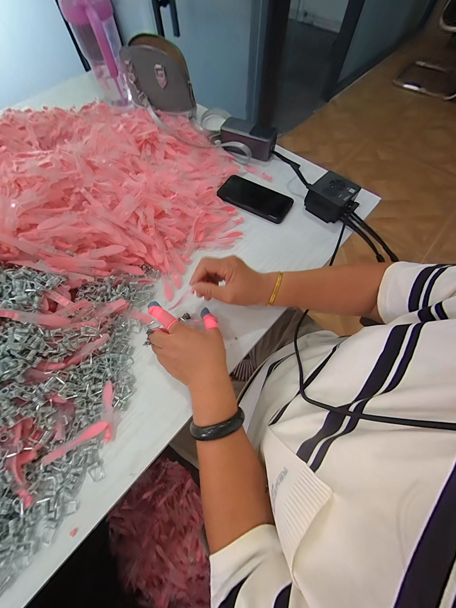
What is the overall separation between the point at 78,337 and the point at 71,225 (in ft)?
0.589

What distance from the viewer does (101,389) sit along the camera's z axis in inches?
12.54

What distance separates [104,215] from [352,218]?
478 millimetres

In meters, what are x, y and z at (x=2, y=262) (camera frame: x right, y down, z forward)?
(-0.330, -0.061, 0.319)

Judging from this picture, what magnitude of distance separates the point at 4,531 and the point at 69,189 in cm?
50.0

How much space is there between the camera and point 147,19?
135.7 cm

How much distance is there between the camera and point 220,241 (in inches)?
17.24

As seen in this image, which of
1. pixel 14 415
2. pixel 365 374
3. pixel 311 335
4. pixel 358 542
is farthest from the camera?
pixel 311 335

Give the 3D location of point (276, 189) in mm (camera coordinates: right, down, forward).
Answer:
(107, -254, 483)

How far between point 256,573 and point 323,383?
18.4cm

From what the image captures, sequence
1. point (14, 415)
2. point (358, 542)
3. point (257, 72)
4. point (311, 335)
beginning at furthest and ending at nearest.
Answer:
point (257, 72)
point (311, 335)
point (14, 415)
point (358, 542)

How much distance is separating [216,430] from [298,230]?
397mm

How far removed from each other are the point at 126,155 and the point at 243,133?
0.908 ft

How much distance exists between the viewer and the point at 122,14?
61.28 inches

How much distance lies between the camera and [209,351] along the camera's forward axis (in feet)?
0.967

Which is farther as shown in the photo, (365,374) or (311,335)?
(311,335)

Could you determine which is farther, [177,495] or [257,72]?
[257,72]

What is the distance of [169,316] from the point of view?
0.315 metres

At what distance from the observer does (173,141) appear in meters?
0.520

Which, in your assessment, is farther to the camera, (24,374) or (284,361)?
(284,361)

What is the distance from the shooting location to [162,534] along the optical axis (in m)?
0.723

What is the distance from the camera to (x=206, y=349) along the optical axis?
0.966 ft

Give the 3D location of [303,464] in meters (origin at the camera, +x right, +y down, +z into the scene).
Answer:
(0.072, 0.153, 0.207)
